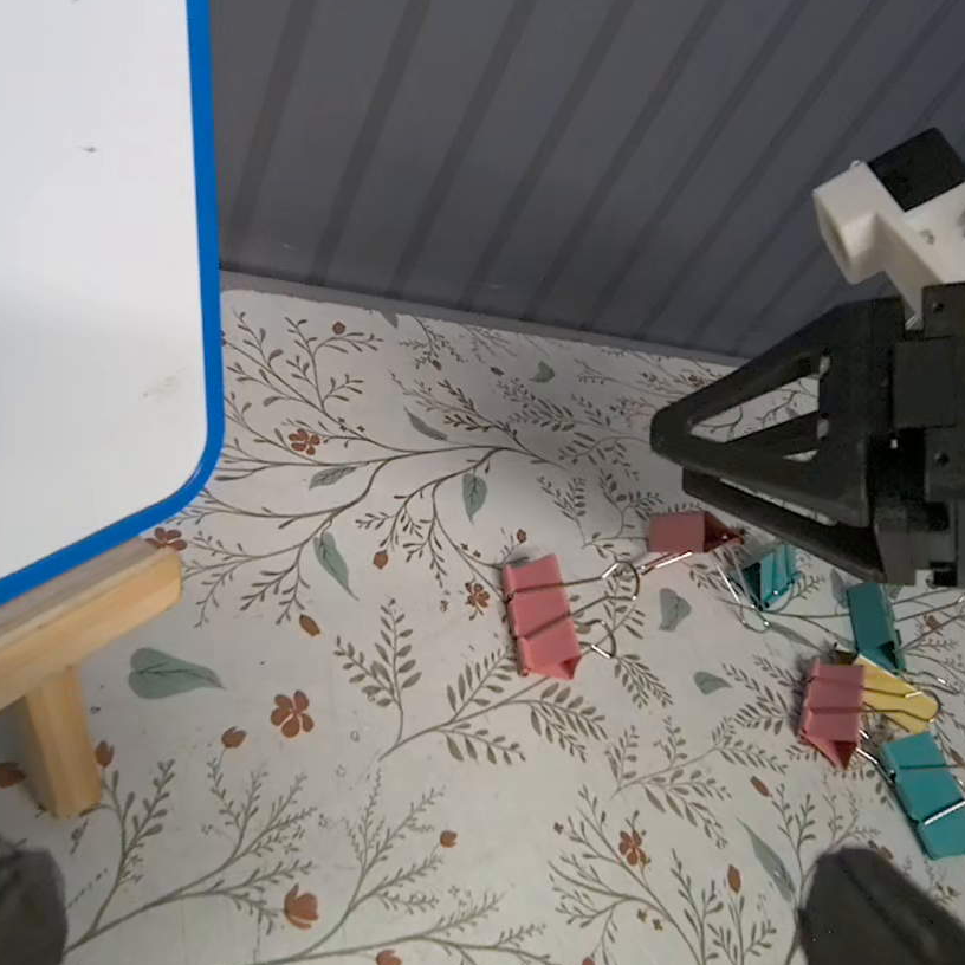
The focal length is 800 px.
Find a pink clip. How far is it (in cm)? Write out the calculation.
Position in the image: (536, 591)
Edges: (529, 563), (555, 676)
Size in the image = sqrt((555 - 529)^2 + (676 - 563)^2) = 116 px
Actual size ≈ 5.1 cm
Distance = focal length * actual size / size in the image = 800 * 5.1 / 116 = 35.2 cm
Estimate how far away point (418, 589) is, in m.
0.352
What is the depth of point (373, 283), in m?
0.525
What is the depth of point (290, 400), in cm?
39.8
